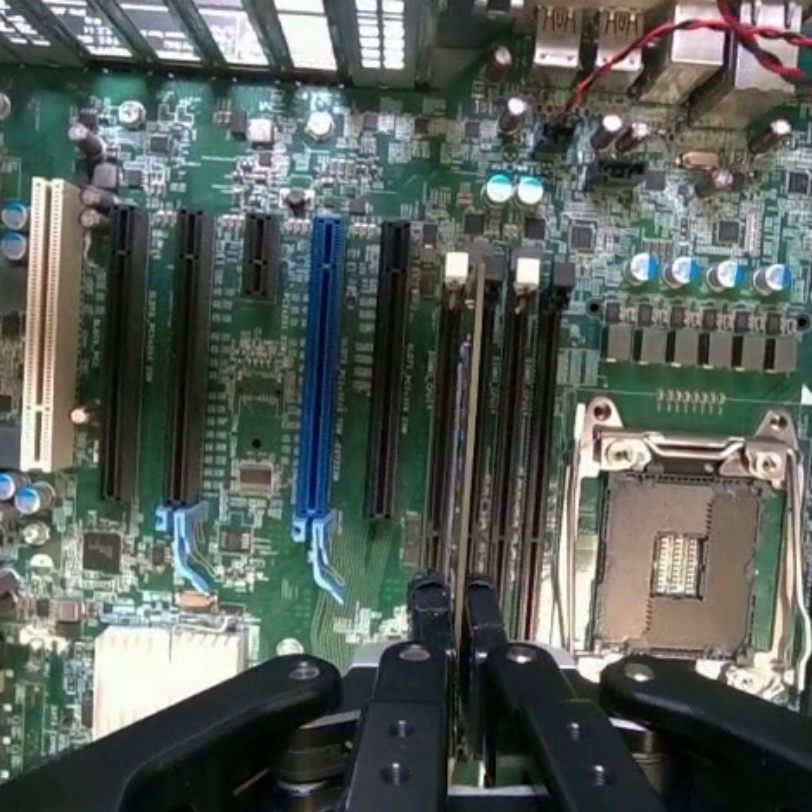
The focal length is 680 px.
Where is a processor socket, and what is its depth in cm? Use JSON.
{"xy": [688, 541], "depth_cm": 21.7}
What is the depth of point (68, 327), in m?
0.207
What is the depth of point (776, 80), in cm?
18.3
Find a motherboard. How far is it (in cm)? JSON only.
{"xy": [246, 387], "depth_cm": 21.6}
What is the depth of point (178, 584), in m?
0.219
